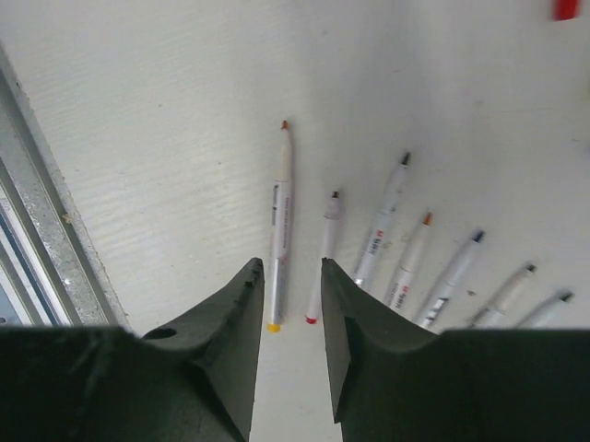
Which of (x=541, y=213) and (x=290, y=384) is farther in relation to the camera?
(x=290, y=384)

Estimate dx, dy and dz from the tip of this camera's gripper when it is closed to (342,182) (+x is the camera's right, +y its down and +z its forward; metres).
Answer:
(0.028, -0.041, 0.059)

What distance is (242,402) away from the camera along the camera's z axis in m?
0.088

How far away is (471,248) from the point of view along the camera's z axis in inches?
8.14

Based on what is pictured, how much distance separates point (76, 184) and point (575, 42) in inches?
11.47

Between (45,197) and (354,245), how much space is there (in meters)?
0.208

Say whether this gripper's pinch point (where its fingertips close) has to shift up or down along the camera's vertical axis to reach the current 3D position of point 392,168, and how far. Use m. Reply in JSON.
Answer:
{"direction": "up", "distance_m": 0.049}

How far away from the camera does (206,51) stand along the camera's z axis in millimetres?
197

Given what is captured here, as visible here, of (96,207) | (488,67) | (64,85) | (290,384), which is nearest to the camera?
(488,67)

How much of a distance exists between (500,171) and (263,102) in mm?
137

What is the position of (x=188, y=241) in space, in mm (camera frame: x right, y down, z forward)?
(-70, 12, 232)

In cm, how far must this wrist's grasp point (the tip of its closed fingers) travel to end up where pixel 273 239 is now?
7.6

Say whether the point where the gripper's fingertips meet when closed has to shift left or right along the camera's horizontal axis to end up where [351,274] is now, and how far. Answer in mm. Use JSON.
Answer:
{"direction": "right", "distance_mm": 36}

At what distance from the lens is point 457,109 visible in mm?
190

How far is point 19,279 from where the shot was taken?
26.0 centimetres

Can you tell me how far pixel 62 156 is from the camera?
22.6 centimetres

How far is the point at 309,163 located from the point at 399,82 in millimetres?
65

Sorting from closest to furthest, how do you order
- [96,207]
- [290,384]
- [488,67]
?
[488,67] < [96,207] < [290,384]

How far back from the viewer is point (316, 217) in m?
0.217

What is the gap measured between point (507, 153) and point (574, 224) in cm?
5.7

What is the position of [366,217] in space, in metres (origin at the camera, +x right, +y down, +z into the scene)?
(0.041, -0.003, 0.213)

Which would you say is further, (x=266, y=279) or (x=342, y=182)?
(x=266, y=279)

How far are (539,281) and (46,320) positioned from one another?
34.0 centimetres

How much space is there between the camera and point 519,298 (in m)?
0.215

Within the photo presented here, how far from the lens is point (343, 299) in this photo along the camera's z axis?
0.098 m

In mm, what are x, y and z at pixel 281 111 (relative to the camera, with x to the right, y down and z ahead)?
(-8, -63, 202)

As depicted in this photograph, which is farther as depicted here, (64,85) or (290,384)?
(290,384)
